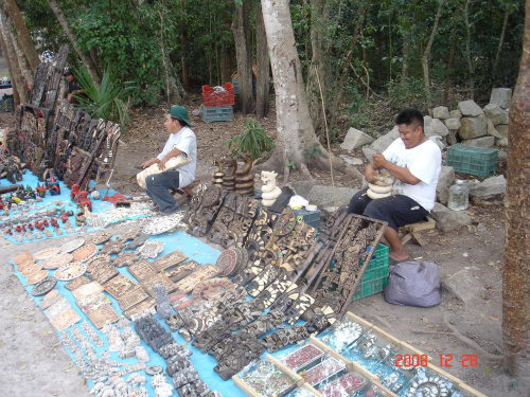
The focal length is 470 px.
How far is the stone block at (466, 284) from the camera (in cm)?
395.5
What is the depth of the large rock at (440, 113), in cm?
800.8
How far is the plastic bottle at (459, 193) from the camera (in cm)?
575.0
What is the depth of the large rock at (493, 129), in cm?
800.0
